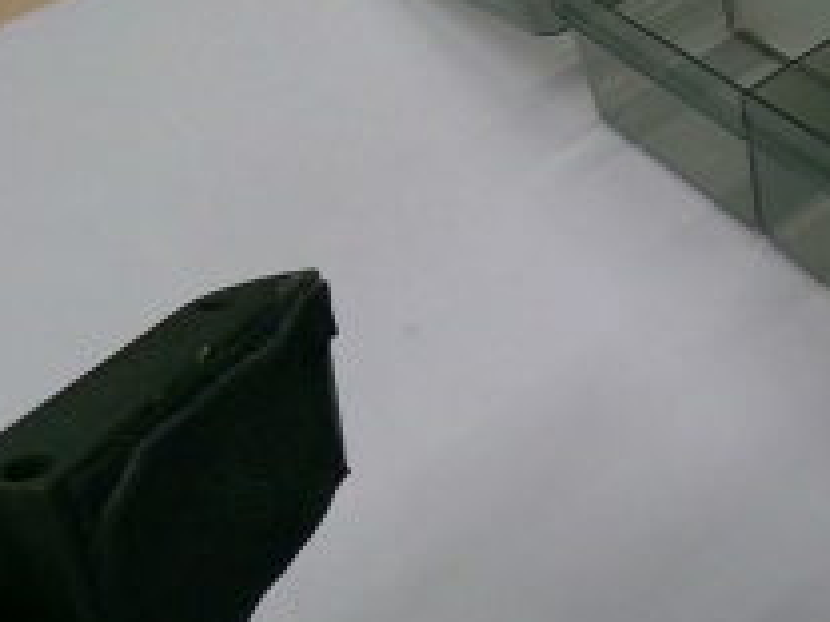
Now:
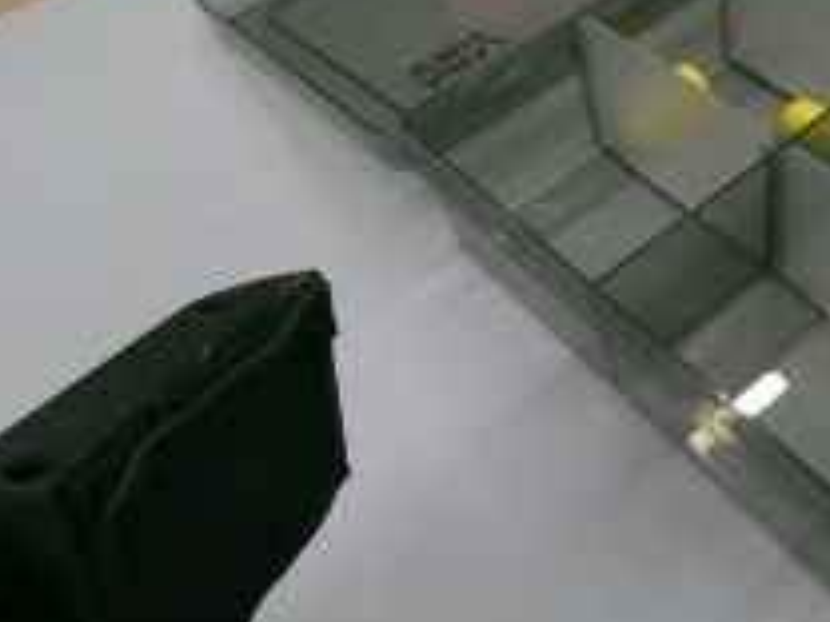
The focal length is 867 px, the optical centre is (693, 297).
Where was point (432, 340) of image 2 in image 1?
[574, 197]
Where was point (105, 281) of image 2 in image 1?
[268, 155]
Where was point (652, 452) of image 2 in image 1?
[795, 288]
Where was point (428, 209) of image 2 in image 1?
[569, 86]
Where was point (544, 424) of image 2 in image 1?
[685, 267]
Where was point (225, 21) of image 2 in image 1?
out of view
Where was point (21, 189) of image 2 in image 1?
[193, 84]
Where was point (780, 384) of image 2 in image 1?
out of view
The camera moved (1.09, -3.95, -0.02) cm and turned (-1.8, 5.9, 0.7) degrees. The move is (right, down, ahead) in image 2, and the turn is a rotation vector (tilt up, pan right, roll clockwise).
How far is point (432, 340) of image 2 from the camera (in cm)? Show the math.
Match in image 1: (574, 197)
Lens distortion: small
With the camera's turn undone = (574, 197) rotated by (1.8, -5.9, -0.7) degrees = (479, 169)
Disparity in y = 169 - 340 = -171 px
Pixels from centre = 169 - 297 = -128 px
Depth = (focal length * move down - pixels from centre * move ahead) / disparity = (867 * (-3.95) - (-128) * (-0.02)) / (-171) = (-3424.65 - 2.56) / (-171) = -3427.21 / (-171) = 20.0 cm
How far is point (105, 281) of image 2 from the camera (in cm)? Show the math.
Match in image 1: (268, 155)
Lens distortion: small
With the camera's turn undone = (268, 155) rotated by (1.8, -5.9, -0.7) degrees = (146, 124)
Disparity in y = 124 - 281 = -157 px
Pixels from centre = 124 - 297 = -173 px
Depth = (focal length * move down - pixels from centre * move ahead) / disparity = (867 * (-3.95) - (-173) * (-0.02)) / (-157) = (-3424.65 - 3.46) / (-157) = -3428.11 / (-157) = 21.8 cm
